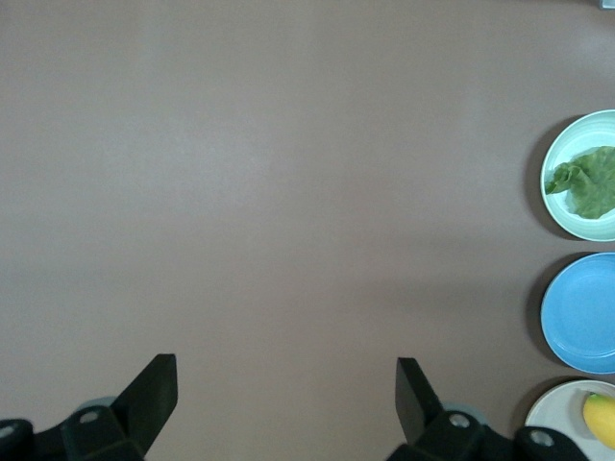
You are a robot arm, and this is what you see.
- Where in the image do you see the lettuce, and how far from the camera (in millimeters)? Return JSON.
- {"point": [586, 181], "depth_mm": 561}
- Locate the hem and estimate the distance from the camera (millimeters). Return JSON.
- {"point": null, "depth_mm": null}
- How far are the point at (115, 357) and the point at (498, 154) from each other? Measure in millimeters. Return JSON.
- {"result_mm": 722}
- How far off is the point at (501, 140) from the point at (566, 279)? Measure in millimeters. Return JSON.
- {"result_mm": 244}
